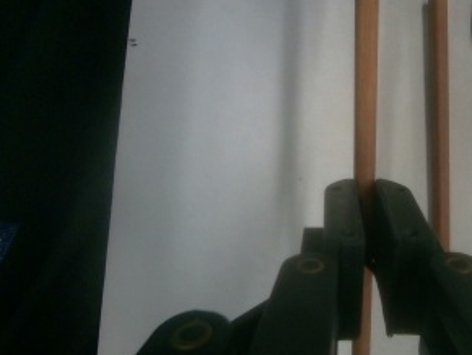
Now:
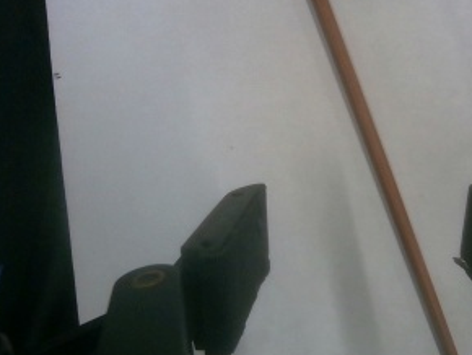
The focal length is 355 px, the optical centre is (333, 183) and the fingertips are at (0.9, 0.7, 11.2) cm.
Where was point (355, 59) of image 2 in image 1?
[451, 117]
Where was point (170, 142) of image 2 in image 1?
[238, 155]
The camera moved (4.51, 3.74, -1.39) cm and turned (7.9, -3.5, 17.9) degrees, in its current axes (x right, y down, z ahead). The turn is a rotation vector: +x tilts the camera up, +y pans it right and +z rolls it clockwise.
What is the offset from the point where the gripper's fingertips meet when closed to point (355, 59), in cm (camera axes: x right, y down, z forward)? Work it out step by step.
In image 1: (451, 117)
Lens distortion: small
Without the rotation = (451, 117) rotated by (-7.9, 3.5, -17.9) degrees = (454, 129)
Shift in x = 454 - 355 = 99 px
Pixels from centre = 454 - 333 = 121 px
Depth = (focal length * move right - pixels from centre * move ahead) / shift = (355 * 4.51 - 121 * (-1.39)) / 99 = (1601.05 - (-168.19)) / 99 = 1769.24 / 99 = 17.9 cm
Right of the camera = (x - centre x) * depth / focal length = (355 - 333) * 17.9 / 355 = 1.1 cm
Down from the camera = (y - centre y) * depth / focal length = (59 - 183) * 17.9 / 355 = -6.3 cm
Offset = (right, down, depth) - fingertips = (1.1, -6.3, 17.9) - (0.9, 0.7, 11.2) = (0.2, -7.0, 6.7) cm
Between the fingers? no
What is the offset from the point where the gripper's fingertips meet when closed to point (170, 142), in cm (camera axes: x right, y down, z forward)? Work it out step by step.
In image 1: (238, 155)
Lens distortion: small
Without the rotation = (238, 155) rotated by (-7.9, 3.5, -17.9) degrees = (264, 230)
Shift in x = 264 - 170 = 94 px
Pixels from centre = 264 - 333 = -69 px
Depth = (focal length * move right - pixels from centre * move ahead) / shift = (355 * 4.51 - (-69) * (-1.39)) / 94 = (1601.05 - 95.91) / 94 = 1505.14 / 94 = 16.0 cm
Right of the camera = (x - centre x) * depth / focal length = (170 - 333) * 16.0 / 355 = -7.3 cm
Down from the camera = (y - centre y) * depth / focal length = (142 - 183) * 16.0 / 355 = -1.8 cm
Offset = (right, down, depth) - fingertips = (-7.3, -1.8, 16.0) - (0.9, 0.7, 11.2) = (-8.2, -2.5, 4.8) cm
Between the fingers? no
